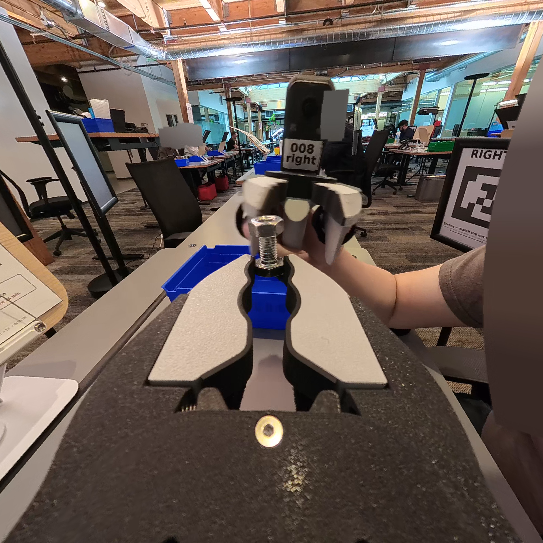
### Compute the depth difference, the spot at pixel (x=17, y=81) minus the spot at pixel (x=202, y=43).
-3.24 meters

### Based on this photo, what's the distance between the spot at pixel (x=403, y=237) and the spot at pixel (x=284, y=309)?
2.66 meters

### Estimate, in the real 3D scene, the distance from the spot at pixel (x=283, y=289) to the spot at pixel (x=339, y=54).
6.32 meters

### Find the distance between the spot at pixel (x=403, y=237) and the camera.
2.59 meters

